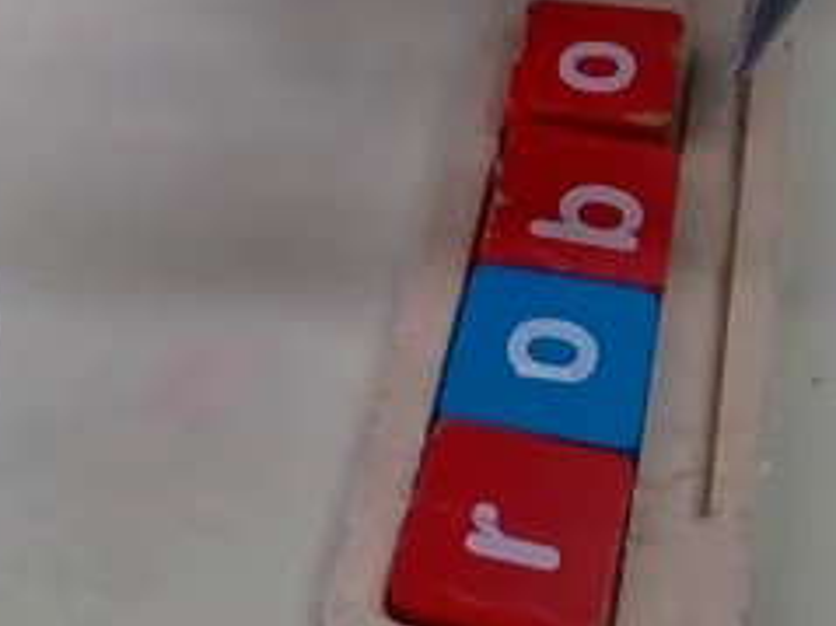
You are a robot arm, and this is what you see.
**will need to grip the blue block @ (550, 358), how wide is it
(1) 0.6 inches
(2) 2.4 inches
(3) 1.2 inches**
(3)

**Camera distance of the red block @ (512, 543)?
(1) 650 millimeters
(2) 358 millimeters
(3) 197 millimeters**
(3)

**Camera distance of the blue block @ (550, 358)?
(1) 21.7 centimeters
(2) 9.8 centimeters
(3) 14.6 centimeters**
(1)

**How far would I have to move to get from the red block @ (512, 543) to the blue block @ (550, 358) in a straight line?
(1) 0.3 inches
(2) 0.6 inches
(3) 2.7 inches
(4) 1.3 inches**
(4)

